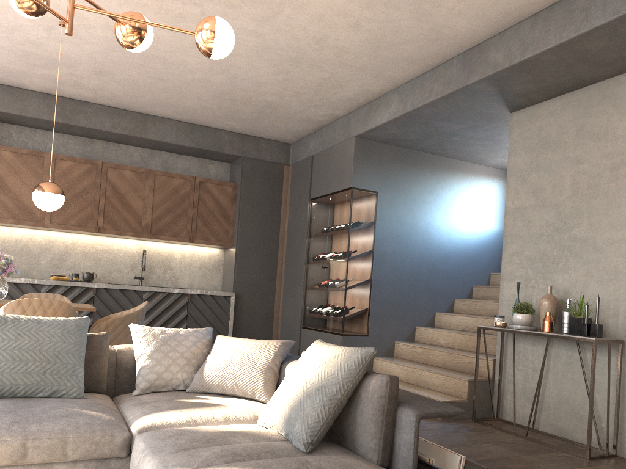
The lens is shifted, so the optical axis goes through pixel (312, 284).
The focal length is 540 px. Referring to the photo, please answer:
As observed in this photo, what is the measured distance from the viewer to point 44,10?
2729 millimetres

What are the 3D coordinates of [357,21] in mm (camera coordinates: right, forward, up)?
(332, 4045, 1972)

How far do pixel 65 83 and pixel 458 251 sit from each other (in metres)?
4.83

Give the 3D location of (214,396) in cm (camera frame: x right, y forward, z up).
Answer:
(-54, 300, -62)

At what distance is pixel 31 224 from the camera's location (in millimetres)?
6153

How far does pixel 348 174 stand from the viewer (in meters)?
5.99

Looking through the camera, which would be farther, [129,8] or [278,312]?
[278,312]

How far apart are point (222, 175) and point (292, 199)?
1087mm

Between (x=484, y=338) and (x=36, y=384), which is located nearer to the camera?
(x=36, y=384)

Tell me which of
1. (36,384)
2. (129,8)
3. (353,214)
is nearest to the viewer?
(36,384)

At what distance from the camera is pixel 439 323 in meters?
6.37

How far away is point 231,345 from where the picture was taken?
10.5 feet

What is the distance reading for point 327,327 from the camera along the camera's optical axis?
20.3 feet

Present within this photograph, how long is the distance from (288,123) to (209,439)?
513 cm

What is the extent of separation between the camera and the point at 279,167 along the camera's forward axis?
7350 mm

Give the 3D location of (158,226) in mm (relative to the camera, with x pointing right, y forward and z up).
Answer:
(-1943, 6796, 719)

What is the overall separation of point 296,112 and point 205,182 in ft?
5.40

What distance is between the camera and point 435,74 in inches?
186

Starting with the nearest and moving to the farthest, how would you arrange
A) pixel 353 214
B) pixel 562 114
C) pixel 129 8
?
pixel 129 8, pixel 562 114, pixel 353 214

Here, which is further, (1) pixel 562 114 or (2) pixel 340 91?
(2) pixel 340 91

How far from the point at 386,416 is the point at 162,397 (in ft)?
4.43

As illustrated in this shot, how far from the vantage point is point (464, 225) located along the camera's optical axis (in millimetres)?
6631

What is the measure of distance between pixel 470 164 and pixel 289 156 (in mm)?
2412
